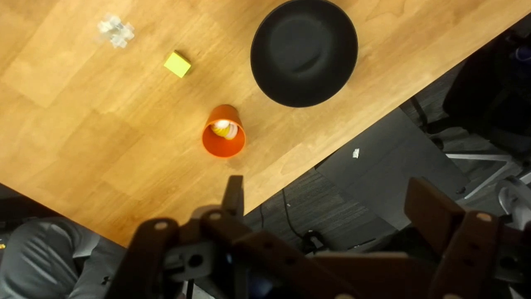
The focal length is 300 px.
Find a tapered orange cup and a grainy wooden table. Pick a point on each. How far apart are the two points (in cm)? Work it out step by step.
Tapered orange cup: at (224, 148), depth ≈ 56.0 cm
Grainy wooden table: at (104, 104), depth ≈ 55.7 cm
Difference in the image plane ≈ 23.3 cm
Depth difference = 56.0 - 55.7 = 0.3 cm
Distance = √(difference in the image plane² + depth difference²) = √(23.3² + 0.3²) = 23.3 cm
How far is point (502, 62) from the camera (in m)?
1.196
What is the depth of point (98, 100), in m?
0.551
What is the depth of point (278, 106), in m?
0.592
